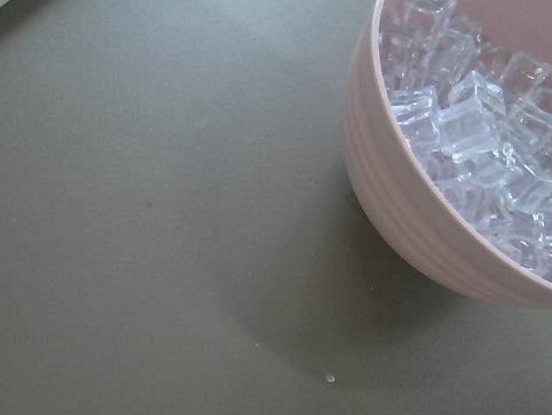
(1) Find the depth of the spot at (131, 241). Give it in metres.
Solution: 0.248
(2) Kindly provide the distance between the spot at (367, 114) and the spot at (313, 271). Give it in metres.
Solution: 0.090
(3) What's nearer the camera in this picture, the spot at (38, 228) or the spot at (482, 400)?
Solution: spot at (38, 228)
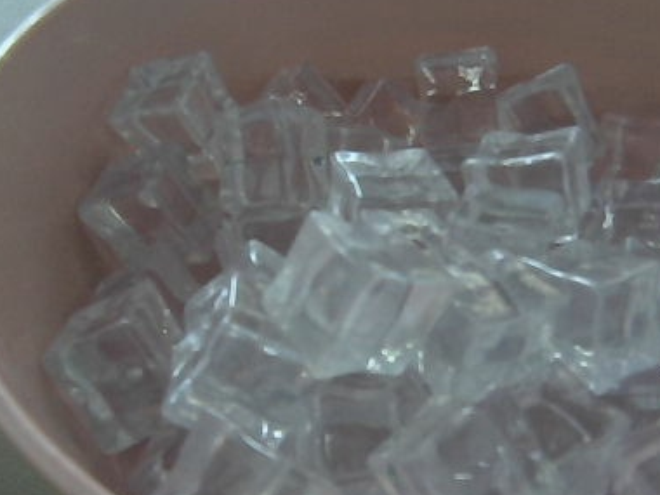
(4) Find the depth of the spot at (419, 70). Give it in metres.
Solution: 0.239
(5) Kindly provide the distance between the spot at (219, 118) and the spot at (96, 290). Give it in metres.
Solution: 0.056
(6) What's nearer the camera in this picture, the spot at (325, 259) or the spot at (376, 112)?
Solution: spot at (325, 259)
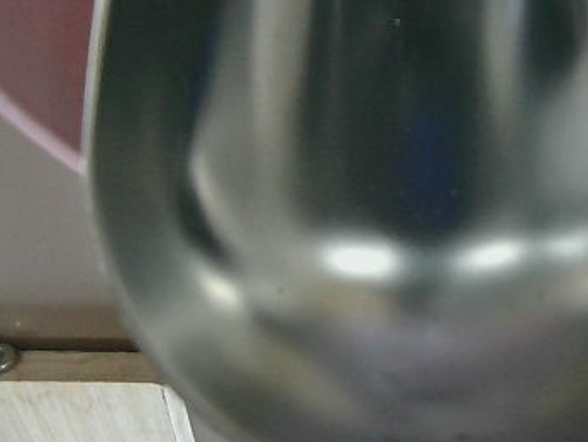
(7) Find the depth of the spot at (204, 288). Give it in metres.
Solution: 0.150
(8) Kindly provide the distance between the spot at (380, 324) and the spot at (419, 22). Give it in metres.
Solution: 0.058
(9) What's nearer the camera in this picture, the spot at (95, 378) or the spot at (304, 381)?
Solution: spot at (304, 381)
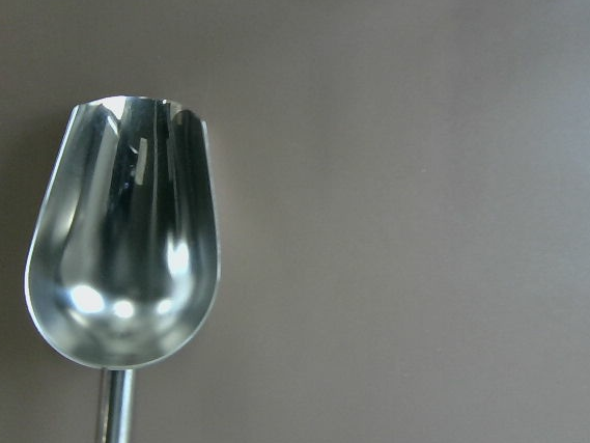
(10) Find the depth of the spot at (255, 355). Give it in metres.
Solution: 0.285
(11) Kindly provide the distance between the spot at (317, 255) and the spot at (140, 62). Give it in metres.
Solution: 0.145
